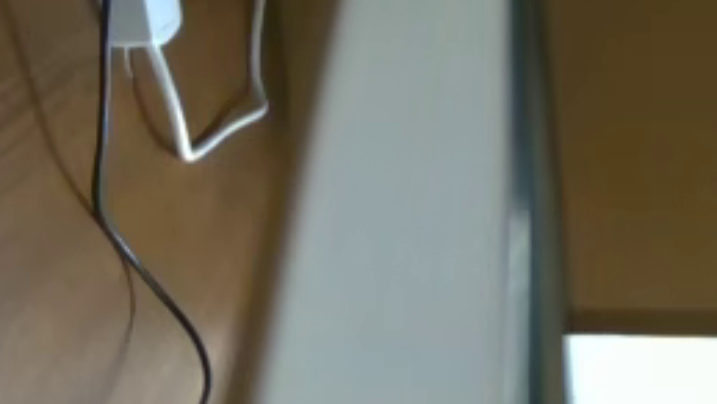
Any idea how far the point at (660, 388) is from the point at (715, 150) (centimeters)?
210.0 centimeters
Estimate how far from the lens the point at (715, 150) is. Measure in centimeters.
86.6 centimeters
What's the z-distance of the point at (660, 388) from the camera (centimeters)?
276.6 centimeters
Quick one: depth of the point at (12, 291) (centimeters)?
38.9 centimeters
